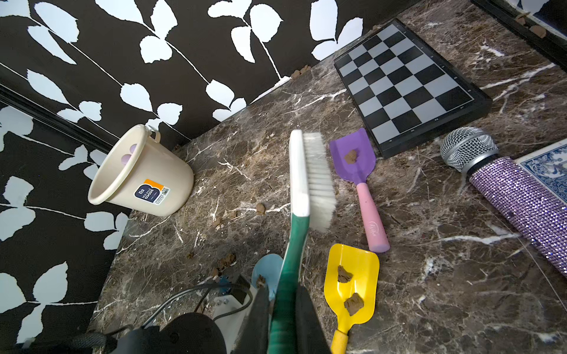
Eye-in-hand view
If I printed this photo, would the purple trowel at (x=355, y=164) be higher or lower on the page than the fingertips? Higher
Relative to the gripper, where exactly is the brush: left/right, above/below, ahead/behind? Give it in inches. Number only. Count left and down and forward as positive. [-0.8, -0.9, 1.6]
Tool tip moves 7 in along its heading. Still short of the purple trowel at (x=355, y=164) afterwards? Yes
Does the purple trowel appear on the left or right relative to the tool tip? right
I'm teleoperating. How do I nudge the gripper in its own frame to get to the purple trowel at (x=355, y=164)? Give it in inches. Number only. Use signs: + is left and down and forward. [-5.0, 1.6, 10.3]
